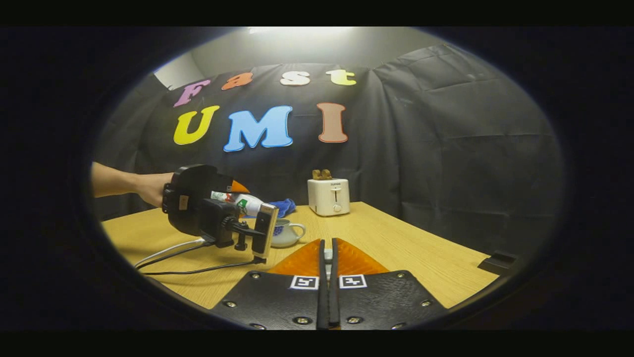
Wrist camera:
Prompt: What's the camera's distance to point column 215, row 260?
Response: ~234 mm

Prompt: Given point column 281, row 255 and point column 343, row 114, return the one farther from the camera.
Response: point column 343, row 114

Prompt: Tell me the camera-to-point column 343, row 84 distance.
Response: ~850 mm

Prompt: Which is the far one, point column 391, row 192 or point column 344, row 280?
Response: point column 391, row 192

